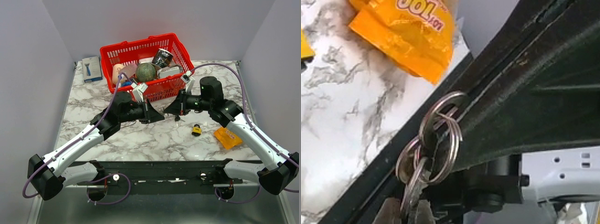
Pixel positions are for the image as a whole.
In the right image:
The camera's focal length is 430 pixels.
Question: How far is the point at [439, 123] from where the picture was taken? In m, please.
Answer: approximately 0.12 meters

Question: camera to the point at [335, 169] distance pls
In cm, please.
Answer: approximately 45 centimeters

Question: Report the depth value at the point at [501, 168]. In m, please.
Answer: approximately 0.47 meters

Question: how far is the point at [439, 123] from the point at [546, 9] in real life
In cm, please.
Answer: approximately 5 centimeters

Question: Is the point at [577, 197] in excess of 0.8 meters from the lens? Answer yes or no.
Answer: no

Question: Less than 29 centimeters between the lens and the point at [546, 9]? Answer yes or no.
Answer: yes

